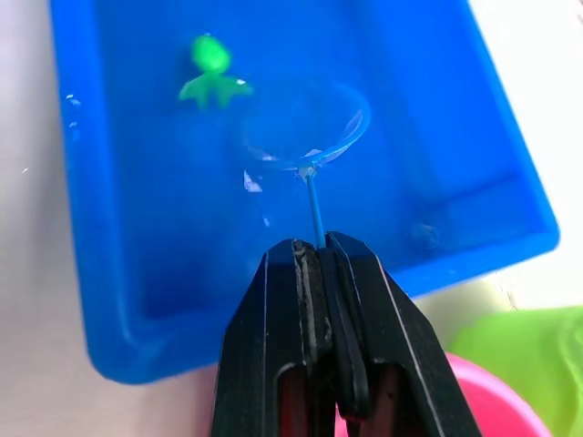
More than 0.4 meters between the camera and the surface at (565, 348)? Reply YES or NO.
NO
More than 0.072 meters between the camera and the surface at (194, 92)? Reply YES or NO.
YES
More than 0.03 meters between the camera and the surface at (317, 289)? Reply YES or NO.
YES
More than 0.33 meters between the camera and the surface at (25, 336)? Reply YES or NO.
NO
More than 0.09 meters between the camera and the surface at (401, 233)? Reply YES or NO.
YES
